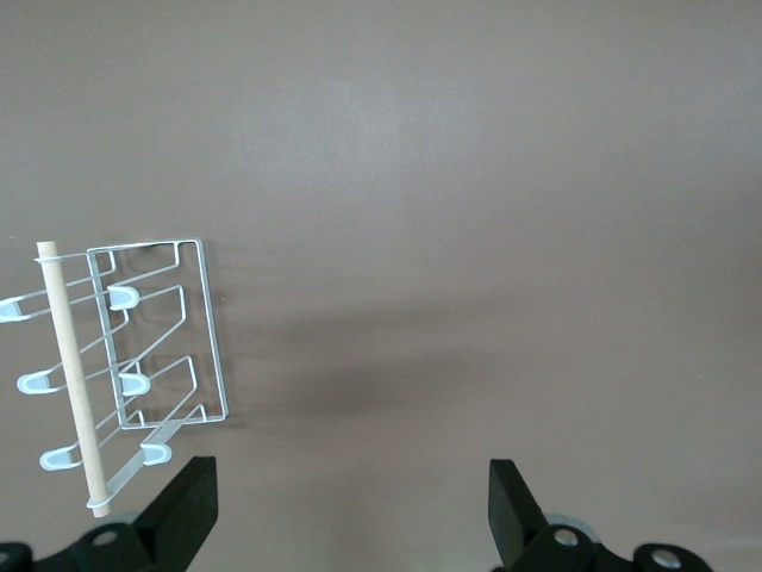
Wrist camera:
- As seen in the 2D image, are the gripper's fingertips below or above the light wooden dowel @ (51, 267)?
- The gripper's fingertips appear below the light wooden dowel @ (51, 267) in the 2D image.
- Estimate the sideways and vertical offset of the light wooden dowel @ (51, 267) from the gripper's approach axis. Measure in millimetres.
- Aligning the claw with the light wooden dowel @ (51, 267) in the gripper's frame takes 264 mm to the left and 63 mm up.
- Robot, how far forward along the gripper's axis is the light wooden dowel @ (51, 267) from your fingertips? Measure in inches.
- The axial distance from the jaws to the light wooden dowel @ (51, 267) is 8.6 in.
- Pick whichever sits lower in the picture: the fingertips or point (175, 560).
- Point (175, 560) is lower in the picture.
